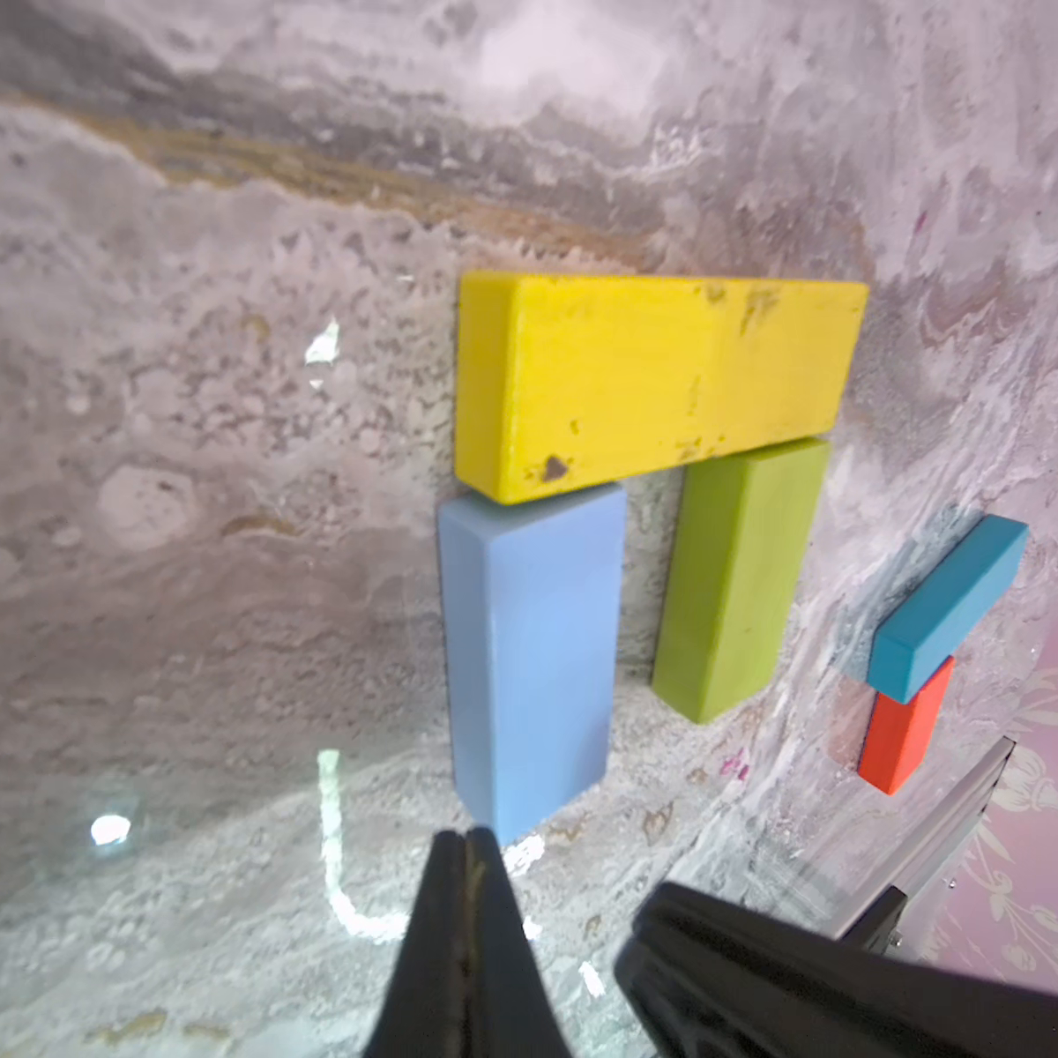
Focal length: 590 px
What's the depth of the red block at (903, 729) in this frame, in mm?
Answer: around 250 mm
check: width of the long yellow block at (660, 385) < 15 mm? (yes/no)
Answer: no
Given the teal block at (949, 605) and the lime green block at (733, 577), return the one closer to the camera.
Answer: the lime green block
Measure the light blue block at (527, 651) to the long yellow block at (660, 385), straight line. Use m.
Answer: around 0.045 m
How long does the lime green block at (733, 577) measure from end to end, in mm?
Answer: around 61 mm
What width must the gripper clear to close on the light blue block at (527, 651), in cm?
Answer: around 3.1 cm
